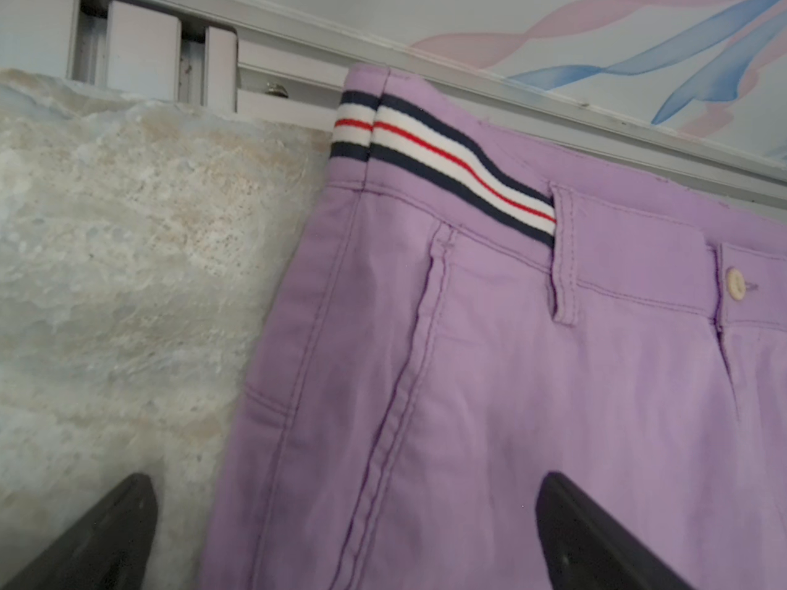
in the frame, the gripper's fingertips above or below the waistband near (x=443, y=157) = below
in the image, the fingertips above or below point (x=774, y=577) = above
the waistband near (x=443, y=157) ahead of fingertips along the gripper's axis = 6.9cm
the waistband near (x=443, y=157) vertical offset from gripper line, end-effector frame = up by 5.4cm
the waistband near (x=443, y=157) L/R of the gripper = right
